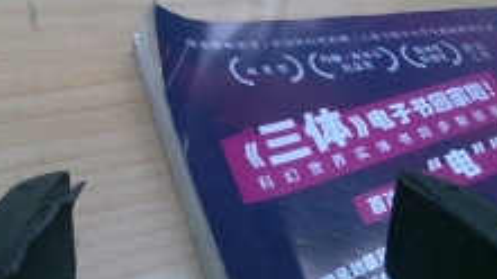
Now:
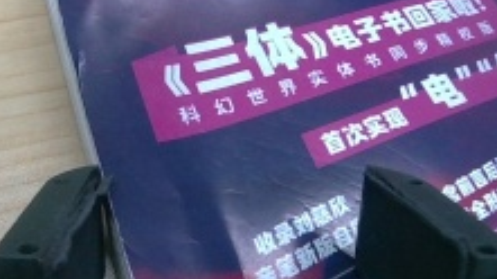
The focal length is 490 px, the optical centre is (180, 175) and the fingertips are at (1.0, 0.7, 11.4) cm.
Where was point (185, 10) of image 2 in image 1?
[256, 98]
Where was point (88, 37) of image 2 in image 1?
[189, 122]
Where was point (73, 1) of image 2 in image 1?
[175, 94]
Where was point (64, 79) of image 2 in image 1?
[164, 153]
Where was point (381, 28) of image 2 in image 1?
[410, 111]
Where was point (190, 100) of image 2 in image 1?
[265, 171]
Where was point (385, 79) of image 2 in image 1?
[416, 154]
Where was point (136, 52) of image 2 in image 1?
[223, 133]
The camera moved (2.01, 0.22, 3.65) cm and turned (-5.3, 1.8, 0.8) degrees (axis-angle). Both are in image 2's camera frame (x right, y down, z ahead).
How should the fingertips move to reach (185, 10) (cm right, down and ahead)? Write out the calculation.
Match in image 1: (256, 98)
Lens distortion: small
With the camera's turn undone = (256, 98) rotated by (5.3, -1.8, -0.8) degrees = (240, 50)
Disparity in x = 240 - 185 = 55 px
Pixels from centre = 240 - 180 = 60 px
Depth = (focal length * move right - pixels from centre * move ahead) / disparity = (490 * 2.01 - 60 * 3.65) / 55 = (984.9 - 219) / 55 = 765.9 / 55 = 13.9 cm
Right of the camera = (x - centre x) * depth / focal length = (185 - 180) * 13.9 / 490 = 0.1 cm
Down from the camera = (y - centre y) * depth / focal length = (10 - 175) * 13.9 / 490 = -4.7 cm
From the fingertips = (right, down, depth) - fingertips = (0.1, -4.7, 13.9) - (1.0, 0.7, 11.4) = (-0.9, -5.4, 2.5) cm
Between the fingers? no
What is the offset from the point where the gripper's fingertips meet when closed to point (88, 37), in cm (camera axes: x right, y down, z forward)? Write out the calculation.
Match in image 1: (189, 122)
Lens distortion: small
With the camera's turn undone = (189, 122) rotated by (5.3, -1.8, -0.8) degrees = (173, 76)
Disparity in x = 173 - 88 = 85 px
Pixels from centre = 173 - 180 = -7 px
Depth = (focal length * move right - pixels from centre * move ahead) / disparity = (490 * 2.01 - (-7) * 3.65) / 85 = (984.9 - (-25.55)) / 85 = 1010.45 / 85 = 11.9 cm
Right of the camera = (x - centre x) * depth / focal length = (88 - 180) * 11.9 / 490 = -2.2 cm
Down from the camera = (y - centre y) * depth / focal length = (37 - 175) * 11.9 / 490 = -3.4 cm
From the fingertips = (right, down, depth) - fingertips = (-2.2, -3.4, 11.9) - (1.0, 0.7, 11.4) = (-3.2, -4.1, 0.5) cm
Between the fingers? no
